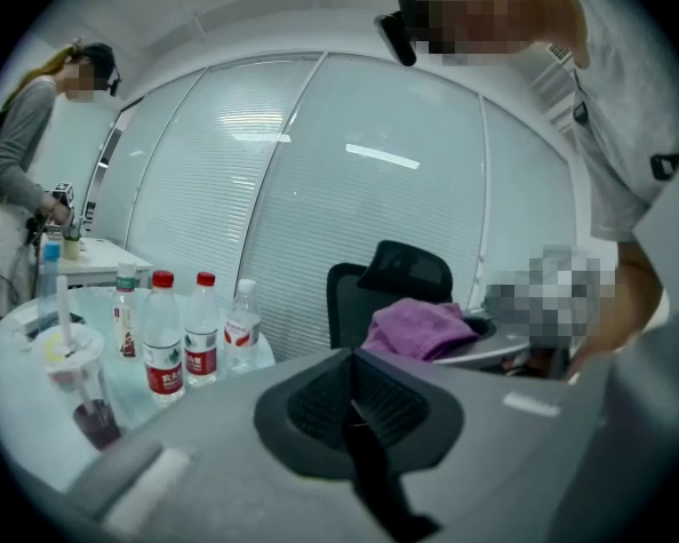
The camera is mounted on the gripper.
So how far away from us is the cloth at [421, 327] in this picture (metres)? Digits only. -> 0.123
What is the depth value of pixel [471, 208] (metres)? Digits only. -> 0.712
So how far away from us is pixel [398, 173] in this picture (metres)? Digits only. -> 0.719
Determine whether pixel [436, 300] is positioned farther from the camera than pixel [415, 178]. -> Nope
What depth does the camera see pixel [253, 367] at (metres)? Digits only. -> 0.312
